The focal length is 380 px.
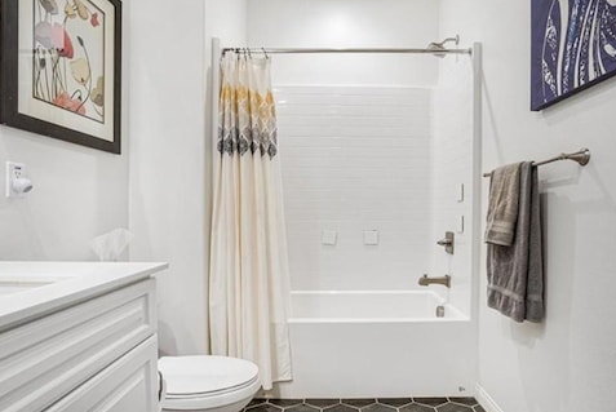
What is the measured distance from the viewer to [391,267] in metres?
2.89

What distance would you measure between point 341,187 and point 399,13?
146 centimetres

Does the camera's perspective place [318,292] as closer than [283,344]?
No

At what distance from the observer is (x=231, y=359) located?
1.70 metres

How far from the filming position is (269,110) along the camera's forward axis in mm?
2152

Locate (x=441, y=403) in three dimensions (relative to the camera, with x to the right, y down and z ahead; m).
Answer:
(0.72, 1.07, 1.97)

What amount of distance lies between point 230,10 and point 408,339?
7.58 feet

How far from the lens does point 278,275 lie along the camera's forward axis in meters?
2.12

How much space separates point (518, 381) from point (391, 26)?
265 centimetres

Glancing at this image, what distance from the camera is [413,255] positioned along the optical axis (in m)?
2.88

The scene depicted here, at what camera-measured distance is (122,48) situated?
6.62ft

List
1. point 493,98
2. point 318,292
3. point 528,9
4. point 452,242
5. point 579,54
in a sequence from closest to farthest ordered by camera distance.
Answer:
point 579,54 < point 528,9 < point 493,98 < point 452,242 < point 318,292

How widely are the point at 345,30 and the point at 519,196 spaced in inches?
86.6

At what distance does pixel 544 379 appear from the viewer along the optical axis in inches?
53.3

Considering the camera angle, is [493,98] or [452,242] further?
[452,242]

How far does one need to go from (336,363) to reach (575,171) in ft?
4.89

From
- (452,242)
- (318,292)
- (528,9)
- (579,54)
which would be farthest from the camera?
(318,292)

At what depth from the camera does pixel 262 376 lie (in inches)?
79.2

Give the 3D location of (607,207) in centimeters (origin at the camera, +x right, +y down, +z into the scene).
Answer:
(87, 0, 104)

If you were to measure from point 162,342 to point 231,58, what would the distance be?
1536 mm

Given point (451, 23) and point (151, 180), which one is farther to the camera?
point (451, 23)

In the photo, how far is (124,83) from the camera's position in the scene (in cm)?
204

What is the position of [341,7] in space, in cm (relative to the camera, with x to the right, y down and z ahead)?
(28, -156, 307)
